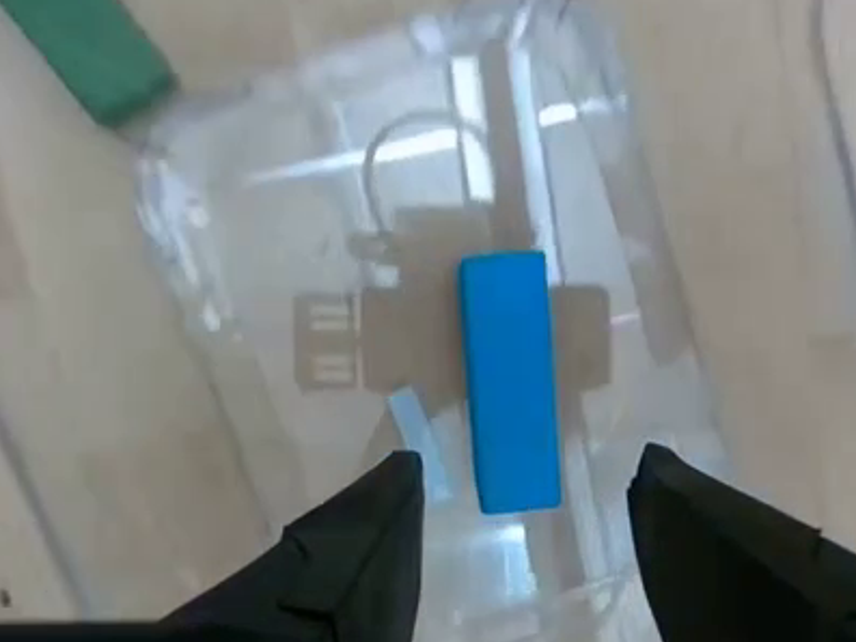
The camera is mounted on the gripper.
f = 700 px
Query: Sideways bump of the green block @ (65,9) with the gripper: leading edge is left or right, camera view?
Result: Left.
Query: Scanning the image like a line of English text, which would you come to first, the green block @ (65,9) or the blue block @ (501,281)?
Result: The green block.
